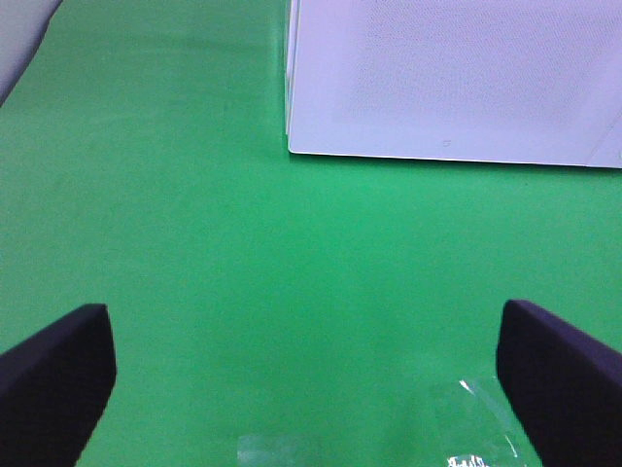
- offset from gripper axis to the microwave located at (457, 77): right 0.143 m, up 0.030 m
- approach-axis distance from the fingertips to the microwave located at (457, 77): 0.362 m
